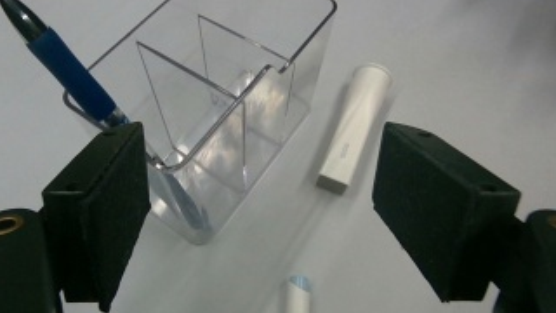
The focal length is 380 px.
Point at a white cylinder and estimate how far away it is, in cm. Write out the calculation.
Position in the image: (372, 80)
Endpoints: (338, 121), (367, 133)
Apparent span = sqrt((367 - 338)^2 + (133 - 121)^2) = 31 px
Real span ≈ 1.9 cm
Depth = focal length * real span / apparent span = 380 * 1.9 / 31 = 23.3 cm
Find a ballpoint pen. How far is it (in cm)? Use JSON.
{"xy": [46, 44], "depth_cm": 12.9}
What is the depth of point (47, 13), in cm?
32.9
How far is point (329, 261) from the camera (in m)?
0.214
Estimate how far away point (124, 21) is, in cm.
31.8
